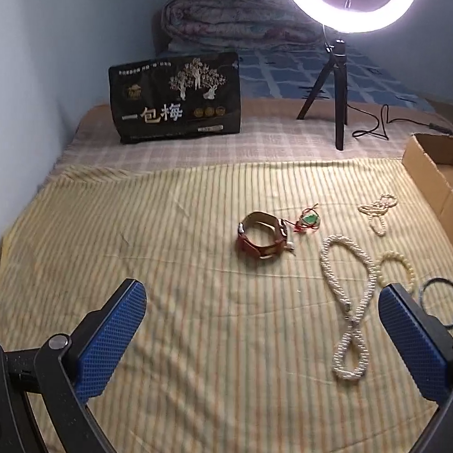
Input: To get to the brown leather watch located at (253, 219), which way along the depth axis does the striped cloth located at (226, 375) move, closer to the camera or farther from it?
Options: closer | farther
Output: farther
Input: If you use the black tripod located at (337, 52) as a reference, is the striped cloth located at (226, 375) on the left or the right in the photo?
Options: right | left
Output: left
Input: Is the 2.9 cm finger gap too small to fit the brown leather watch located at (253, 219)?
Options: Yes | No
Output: Yes
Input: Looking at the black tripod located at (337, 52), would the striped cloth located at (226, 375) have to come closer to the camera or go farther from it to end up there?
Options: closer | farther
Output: farther
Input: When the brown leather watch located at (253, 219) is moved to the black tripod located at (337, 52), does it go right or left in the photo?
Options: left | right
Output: right
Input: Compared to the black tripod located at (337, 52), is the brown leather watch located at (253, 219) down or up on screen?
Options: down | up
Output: down
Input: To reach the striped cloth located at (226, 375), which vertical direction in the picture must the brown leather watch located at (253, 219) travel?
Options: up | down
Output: down
